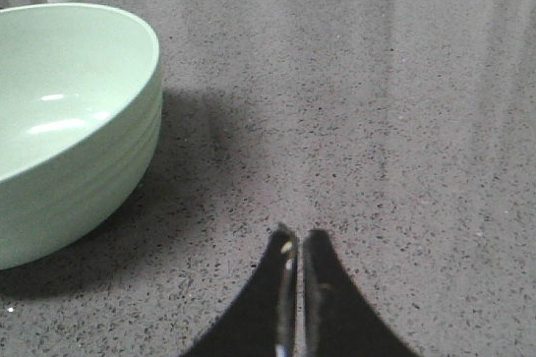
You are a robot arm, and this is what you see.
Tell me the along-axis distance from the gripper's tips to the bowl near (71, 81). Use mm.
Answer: 248 millimeters.
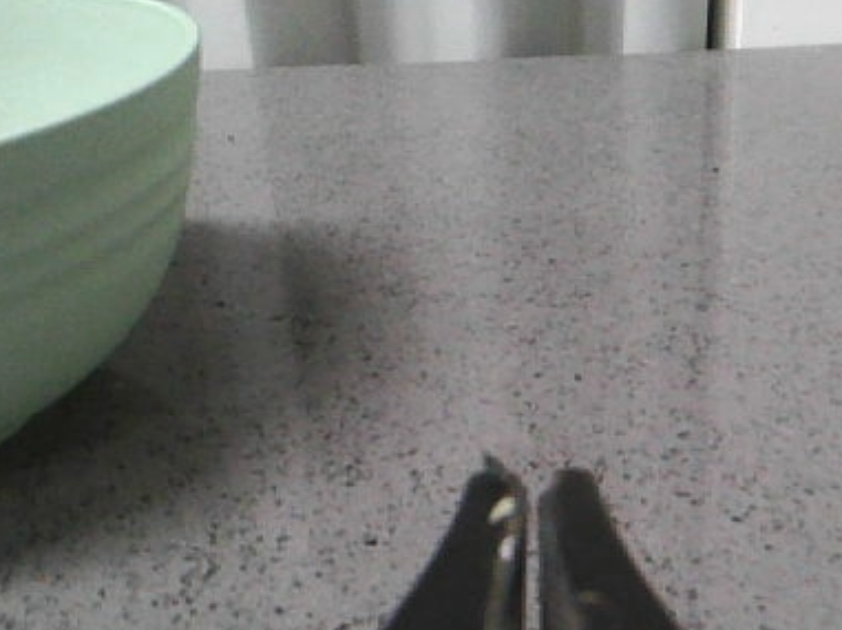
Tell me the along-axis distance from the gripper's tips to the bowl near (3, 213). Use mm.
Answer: 108 millimeters.
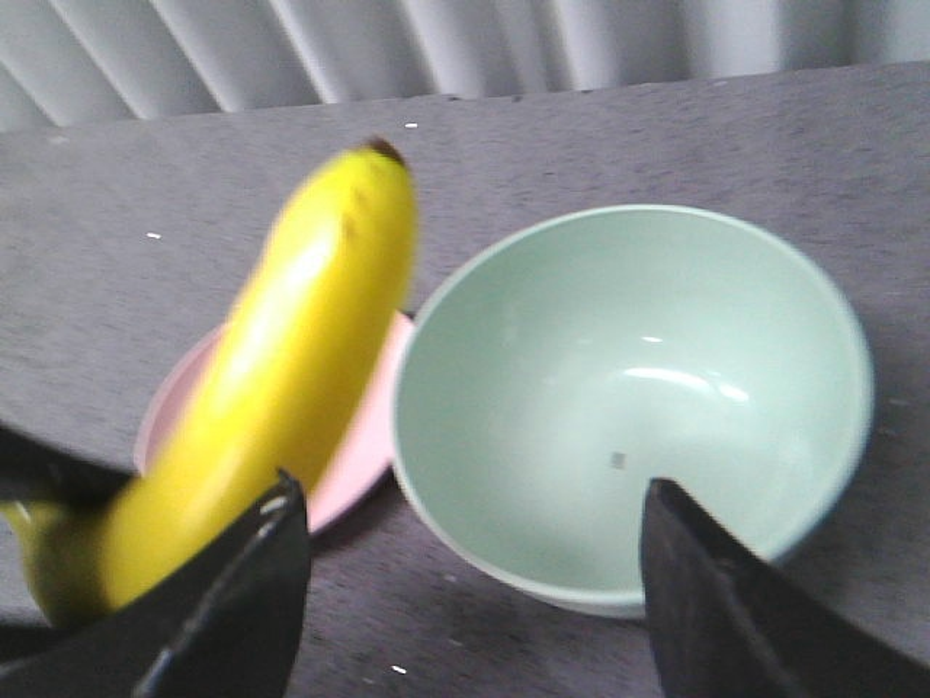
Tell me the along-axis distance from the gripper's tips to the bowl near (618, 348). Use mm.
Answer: 258 millimeters.
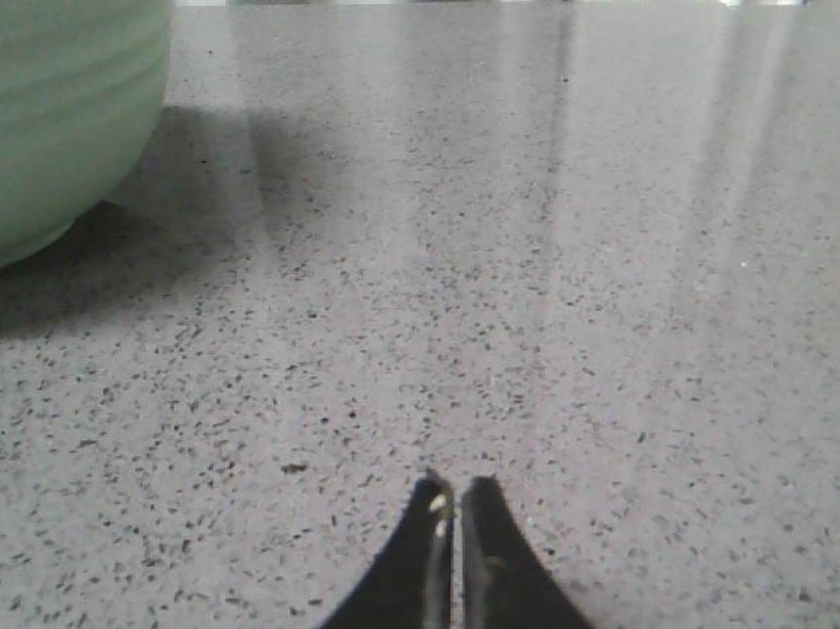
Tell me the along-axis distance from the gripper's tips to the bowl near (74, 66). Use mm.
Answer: 113 millimeters.
